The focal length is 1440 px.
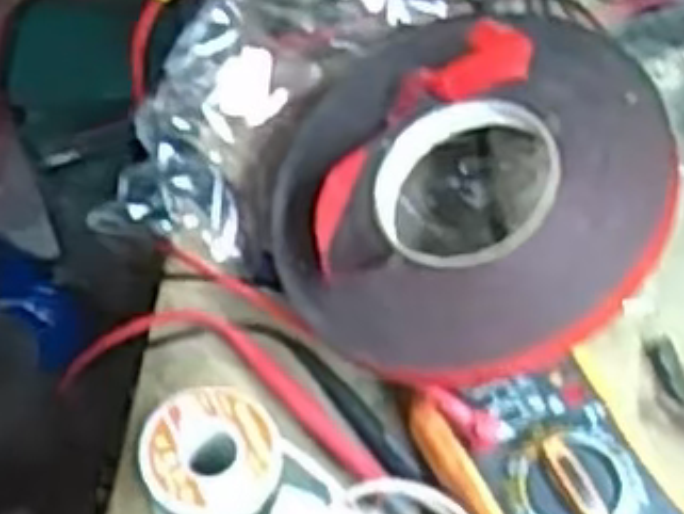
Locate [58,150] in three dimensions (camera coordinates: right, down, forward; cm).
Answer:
(-26.6, -10.0, 135.9)

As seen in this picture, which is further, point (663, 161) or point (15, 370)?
point (15, 370)

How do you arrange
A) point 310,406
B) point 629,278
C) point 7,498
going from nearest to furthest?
point 629,278, point 310,406, point 7,498

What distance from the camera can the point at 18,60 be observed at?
1.365 meters

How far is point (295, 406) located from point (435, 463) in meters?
0.071

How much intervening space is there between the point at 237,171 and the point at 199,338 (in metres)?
0.085

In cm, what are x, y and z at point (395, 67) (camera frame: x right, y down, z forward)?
(2.3, -8.1, 62.1)

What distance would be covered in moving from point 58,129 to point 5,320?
186 mm

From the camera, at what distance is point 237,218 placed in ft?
2.071

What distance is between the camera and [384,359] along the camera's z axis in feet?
1.844

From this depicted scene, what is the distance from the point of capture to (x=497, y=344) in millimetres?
552

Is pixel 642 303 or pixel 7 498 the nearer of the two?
pixel 642 303

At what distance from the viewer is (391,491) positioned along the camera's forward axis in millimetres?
569

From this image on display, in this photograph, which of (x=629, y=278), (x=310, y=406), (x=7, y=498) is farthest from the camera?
(x=7, y=498)

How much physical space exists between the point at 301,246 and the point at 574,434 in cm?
14.0

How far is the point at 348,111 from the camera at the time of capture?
62.2 cm

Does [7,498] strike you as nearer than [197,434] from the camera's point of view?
No

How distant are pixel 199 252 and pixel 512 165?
14.7 centimetres

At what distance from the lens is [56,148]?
135.9cm

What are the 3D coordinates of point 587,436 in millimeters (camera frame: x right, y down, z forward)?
(99, 72, 576)

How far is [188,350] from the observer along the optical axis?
624mm

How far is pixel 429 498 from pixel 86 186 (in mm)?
850

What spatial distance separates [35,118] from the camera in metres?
1.358
